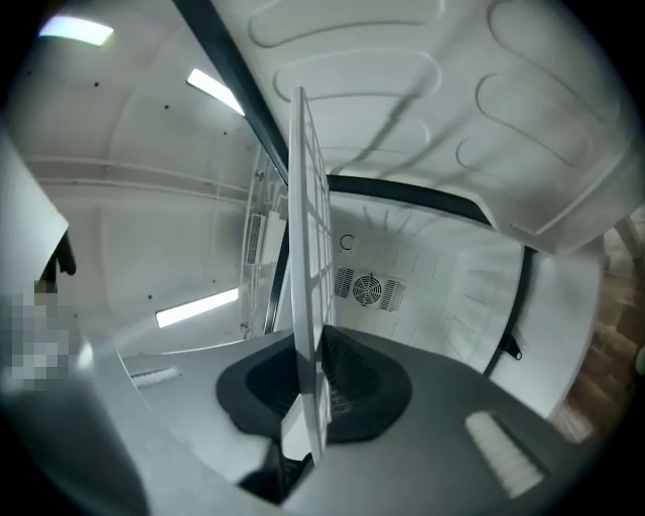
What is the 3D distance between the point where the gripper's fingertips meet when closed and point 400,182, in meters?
0.185

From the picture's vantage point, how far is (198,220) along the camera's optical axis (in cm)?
187.4

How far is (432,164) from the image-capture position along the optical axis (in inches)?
4.93

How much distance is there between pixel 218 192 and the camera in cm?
203.6

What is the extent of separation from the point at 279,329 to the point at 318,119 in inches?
13.85

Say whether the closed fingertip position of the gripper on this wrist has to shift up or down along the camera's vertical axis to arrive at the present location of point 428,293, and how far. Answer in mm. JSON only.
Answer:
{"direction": "down", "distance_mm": 54}

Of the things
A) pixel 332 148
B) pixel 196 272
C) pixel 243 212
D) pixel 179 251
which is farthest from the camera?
pixel 243 212

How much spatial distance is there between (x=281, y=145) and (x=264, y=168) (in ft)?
9.600

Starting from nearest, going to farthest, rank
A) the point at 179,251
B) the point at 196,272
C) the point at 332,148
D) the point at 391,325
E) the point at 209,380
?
the point at 209,380, the point at 332,148, the point at 391,325, the point at 179,251, the point at 196,272

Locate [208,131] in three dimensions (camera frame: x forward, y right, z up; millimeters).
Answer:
(1592, -1698, 1867)

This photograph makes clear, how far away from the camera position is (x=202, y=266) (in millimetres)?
2093

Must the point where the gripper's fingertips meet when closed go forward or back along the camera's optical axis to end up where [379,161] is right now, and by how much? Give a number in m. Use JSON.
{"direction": "forward", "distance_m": 0.044}

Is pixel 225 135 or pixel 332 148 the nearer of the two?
pixel 332 148

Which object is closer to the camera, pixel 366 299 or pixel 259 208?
pixel 366 299

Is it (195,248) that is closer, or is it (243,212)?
(195,248)

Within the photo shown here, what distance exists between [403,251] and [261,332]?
405.1cm

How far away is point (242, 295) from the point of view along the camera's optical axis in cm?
281.7

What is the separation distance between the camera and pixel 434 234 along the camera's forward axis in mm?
291

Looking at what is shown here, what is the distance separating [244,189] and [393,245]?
2882 millimetres

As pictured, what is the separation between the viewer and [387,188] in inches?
7.06

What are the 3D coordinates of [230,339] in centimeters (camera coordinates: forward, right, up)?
(276.4, -195.3, -181.0)

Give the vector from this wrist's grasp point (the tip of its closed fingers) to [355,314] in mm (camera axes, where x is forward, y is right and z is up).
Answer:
(329, 110, -127)

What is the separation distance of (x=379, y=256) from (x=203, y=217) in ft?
8.324

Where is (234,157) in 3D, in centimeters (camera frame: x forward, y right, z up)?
(218.2, -150.8, 170.3)

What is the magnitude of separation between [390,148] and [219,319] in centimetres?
336.4

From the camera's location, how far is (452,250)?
0.337 meters

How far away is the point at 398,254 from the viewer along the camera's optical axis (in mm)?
399
